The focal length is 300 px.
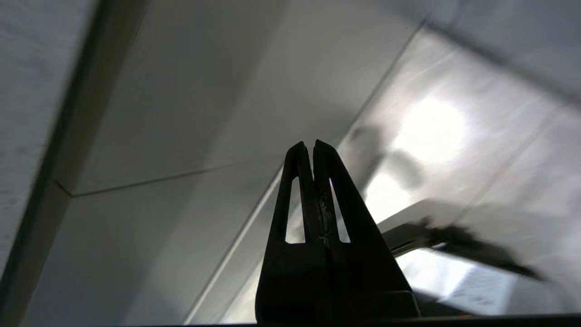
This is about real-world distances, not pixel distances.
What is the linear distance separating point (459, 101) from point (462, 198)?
0.27m

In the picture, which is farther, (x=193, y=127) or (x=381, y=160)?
(x=381, y=160)

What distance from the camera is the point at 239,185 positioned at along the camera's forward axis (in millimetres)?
418

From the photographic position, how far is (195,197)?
342 mm

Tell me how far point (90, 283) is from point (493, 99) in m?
0.92

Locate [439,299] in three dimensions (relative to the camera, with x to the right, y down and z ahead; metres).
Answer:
(0.308, 0.273, 0.609)

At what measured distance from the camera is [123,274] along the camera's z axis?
31.8 cm

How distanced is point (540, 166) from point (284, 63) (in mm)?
773

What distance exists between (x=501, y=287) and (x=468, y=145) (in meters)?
0.38

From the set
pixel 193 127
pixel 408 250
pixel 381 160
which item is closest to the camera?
pixel 193 127

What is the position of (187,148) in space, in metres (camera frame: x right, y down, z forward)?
(-0.096, -0.018, 0.272)

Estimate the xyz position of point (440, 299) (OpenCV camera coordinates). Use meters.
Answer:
(0.310, 0.274, 0.608)

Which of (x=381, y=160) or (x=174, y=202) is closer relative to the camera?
(x=174, y=202)

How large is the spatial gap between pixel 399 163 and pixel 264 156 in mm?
581

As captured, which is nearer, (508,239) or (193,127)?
(193,127)

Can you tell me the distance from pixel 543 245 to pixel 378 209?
41.4 centimetres

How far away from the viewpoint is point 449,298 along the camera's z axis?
601 millimetres

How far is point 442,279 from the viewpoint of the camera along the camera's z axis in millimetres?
606

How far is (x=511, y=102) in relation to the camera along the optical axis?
0.76 metres

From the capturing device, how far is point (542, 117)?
731 mm

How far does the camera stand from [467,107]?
0.80 m

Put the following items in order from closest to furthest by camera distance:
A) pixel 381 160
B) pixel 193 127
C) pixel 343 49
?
pixel 193 127
pixel 343 49
pixel 381 160

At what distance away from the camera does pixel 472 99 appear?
78.9cm
